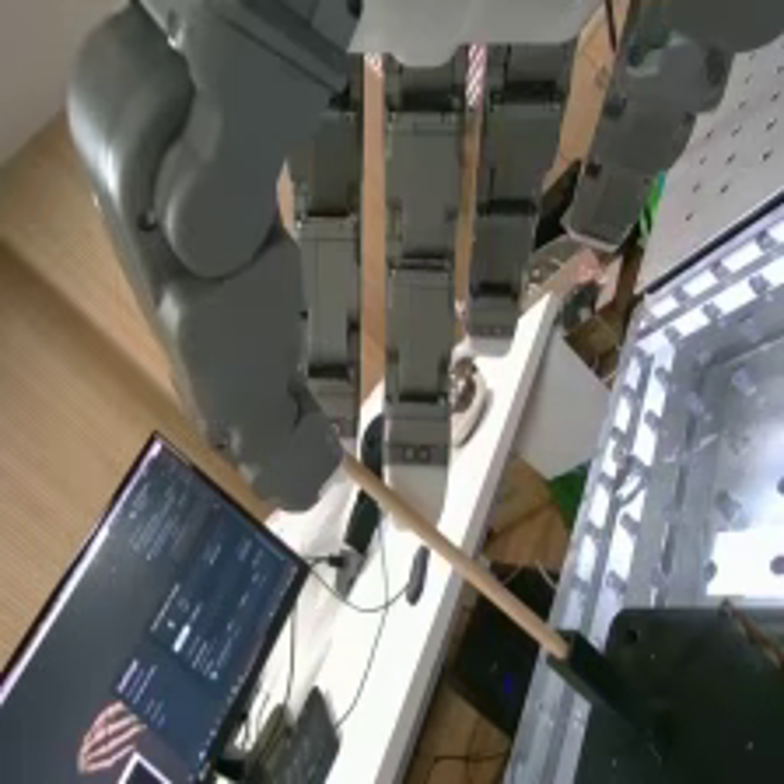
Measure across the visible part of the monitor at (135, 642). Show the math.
Actual span ≈ 32.8 cm
Edges: (54, 591), (240, 709)
Apparent span = √((240 - 54)² + (709 - 591)²) = 220 px
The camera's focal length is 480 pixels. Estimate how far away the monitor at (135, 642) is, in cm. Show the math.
Depth = focal length × actual span / apparent span = 480 × 32.8 / 220 = 71.6 cm
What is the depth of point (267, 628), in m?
0.79
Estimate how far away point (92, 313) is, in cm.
242.2
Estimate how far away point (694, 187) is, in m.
0.35
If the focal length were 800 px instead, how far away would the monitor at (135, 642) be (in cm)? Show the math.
Depth = focal length × actual span / apparent span = 800 × 32.8 / 220 = 119.3 cm
